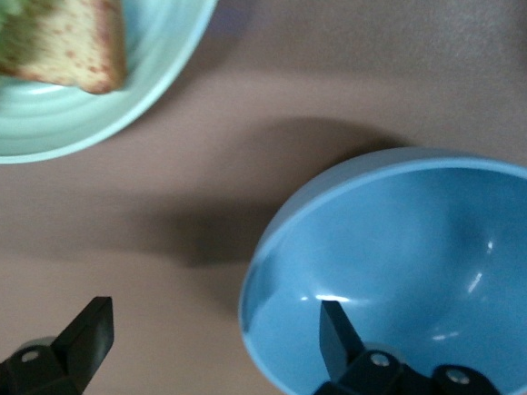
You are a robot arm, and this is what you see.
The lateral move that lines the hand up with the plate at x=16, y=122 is 8 centimeters left.
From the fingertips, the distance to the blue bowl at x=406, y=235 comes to 10 centimeters.
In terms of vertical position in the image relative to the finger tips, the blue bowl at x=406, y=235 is further up.
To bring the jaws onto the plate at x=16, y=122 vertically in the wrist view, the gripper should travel 9 centimeters up.
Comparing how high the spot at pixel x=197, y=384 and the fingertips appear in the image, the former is lower.
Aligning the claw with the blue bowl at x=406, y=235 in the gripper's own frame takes 10 centimeters right and 4 centimeters up.
